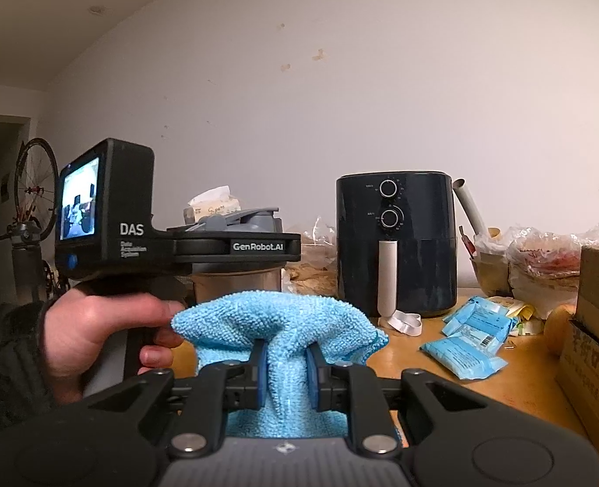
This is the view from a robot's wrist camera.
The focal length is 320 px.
Prompt: Tell me how far into the scene the bunched light-blue microfibre cloth at (281, 325) sits, measured from the camera. Roughly is fine.
Response: Estimated at 0.12 m.

Prompt: Please report the distance between the lens and the wooden table at (519, 390). Roughly is fine.
Response: About 0.29 m from the camera.

Prompt: Quick one: depth of the black air fryer at (395, 246)? Roughly is fine.
Response: About 0.56 m from the camera.

Prompt: Need depth of point (227, 346) from the camera. Roughly is fine.
Response: Its depth is about 0.12 m.

